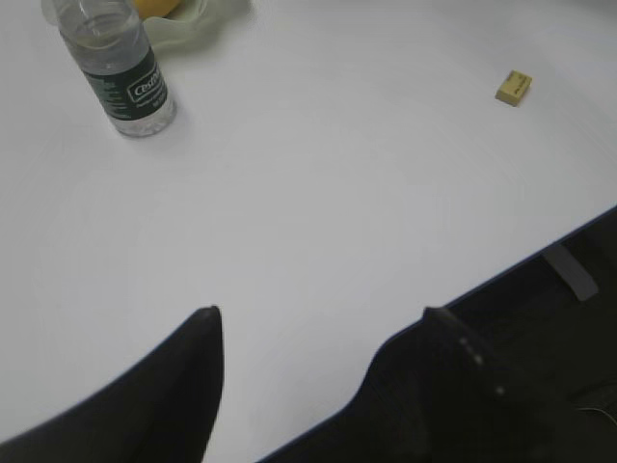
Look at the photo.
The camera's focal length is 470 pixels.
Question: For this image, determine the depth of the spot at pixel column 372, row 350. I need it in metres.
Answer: 0.328 metres

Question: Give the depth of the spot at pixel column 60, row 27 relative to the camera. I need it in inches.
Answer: 13.5 inches

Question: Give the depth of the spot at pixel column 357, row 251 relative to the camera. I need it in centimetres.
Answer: 36.7 centimetres

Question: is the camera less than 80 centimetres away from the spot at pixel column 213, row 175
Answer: Yep

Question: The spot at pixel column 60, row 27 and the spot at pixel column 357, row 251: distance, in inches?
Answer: 10.7 inches

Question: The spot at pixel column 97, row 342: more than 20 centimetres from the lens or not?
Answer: Yep

